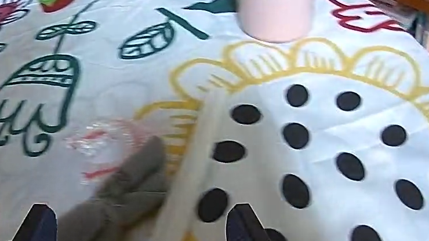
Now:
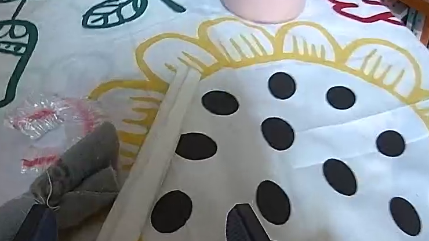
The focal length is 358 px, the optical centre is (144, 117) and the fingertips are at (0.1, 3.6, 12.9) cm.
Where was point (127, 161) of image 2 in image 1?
[172, 168]
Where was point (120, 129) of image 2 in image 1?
[165, 142]
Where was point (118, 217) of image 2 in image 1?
[169, 212]
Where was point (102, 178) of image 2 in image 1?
[154, 182]
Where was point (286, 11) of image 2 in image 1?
[296, 31]
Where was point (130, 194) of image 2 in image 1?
[178, 194]
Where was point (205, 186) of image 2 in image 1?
[238, 182]
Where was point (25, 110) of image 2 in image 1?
[79, 132]
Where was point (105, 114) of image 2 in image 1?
[150, 131]
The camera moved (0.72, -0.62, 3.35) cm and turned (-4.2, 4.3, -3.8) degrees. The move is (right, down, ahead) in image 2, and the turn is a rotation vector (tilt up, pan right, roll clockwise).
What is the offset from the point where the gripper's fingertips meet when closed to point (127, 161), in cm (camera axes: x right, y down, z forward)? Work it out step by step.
Match in image 1: (172, 168)
Lens distortion: small
With the camera's turn undone = (172, 168) rotated by (4.2, -4.3, 3.8) degrees = (142, 142)
Parallax in y = 142 - 161 = -19 px
Pixels from centre = 142 - 117 = 25 px
Depth = (focal length * move down - pixels from centre * move ahead) / parallax = (358 * (-0.62) - 25 * 3.35) / (-19) = (-221.96 - 83.75) / (-19) = -305.71 / (-19) = 16.1 cm
Right of the camera = (x - centre x) * depth / focal length = (127 - 144) * 16.1 / 358 = -0.8 cm
Down from the camera = (y - centre y) * depth / focal length = (161 - 117) * 16.1 / 358 = 2.0 cm
Offset = (right, down, depth) - fingertips = (-0.8, 2.0, 16.1) - (0.1, 3.6, 12.9) = (-0.9, -1.6, 3.2) cm
Is that point where the fingertips would close? no
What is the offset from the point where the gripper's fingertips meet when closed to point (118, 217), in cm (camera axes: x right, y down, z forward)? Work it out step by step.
Match in image 1: (169, 212)
Lens distortion: small
With the camera's turn undone = (169, 212) rotated by (4.2, -4.3, 3.8) degrees = (137, 185)
Parallax in y = 185 - 217 = -32 px
Pixels from centre = 185 - 117 = 68 px
Depth = (focal length * move down - pixels from centre * move ahead) / parallax = (358 * (-0.62) - 68 * 3.35) / (-32) = (-221.96 - 227.8) / (-32) = -449.76 / (-32) = 14.1 cm
Right of the camera ≈ -1.0 cm
Down from the camera ≈ 4.1 cm
Offset = (right, down, depth) - fingertips = (-1.0, 4.1, 14.1) - (0.1, 3.6, 12.9) = (-1.1, 0.5, 1.2) cm
Is that point where the fingertips would close? maybe
